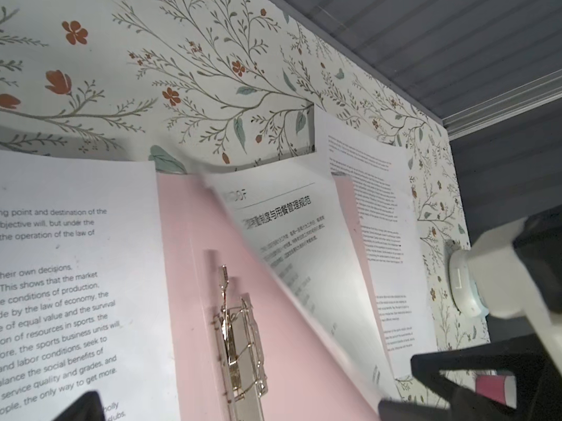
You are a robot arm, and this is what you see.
Query: how far away is the silver metal clip from the gripper's fingertips in x, y and z? use millimetres and camera axes x right, y up, z backward, measuring from the fingertips.
Result: -25, -54, -169
